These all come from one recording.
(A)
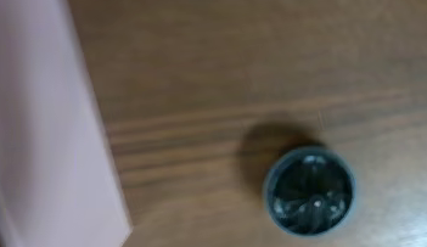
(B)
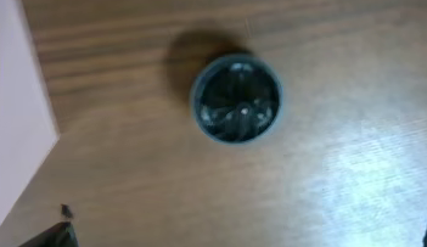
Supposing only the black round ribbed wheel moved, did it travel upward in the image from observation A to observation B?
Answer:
Yes.
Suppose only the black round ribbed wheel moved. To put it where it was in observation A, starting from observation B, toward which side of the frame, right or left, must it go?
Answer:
Right.
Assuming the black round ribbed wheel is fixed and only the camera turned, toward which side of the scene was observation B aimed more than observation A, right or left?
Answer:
Right.
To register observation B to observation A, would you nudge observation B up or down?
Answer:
Down.
